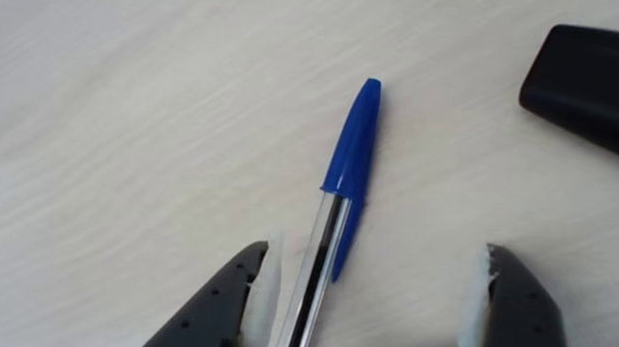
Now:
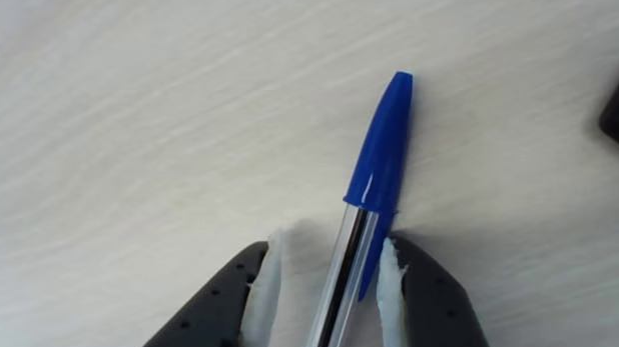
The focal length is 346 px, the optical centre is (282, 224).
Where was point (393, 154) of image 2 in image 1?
moved
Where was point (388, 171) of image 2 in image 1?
moved
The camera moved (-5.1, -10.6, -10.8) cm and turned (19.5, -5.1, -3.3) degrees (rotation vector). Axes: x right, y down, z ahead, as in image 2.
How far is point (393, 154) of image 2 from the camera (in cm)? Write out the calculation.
Match in image 1: it moved, so can't triangulate
Estimated depth: about 10.6 cm
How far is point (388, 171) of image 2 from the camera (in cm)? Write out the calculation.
Match in image 1: it moved, so can't triangulate
Estimated depth: about 10.7 cm
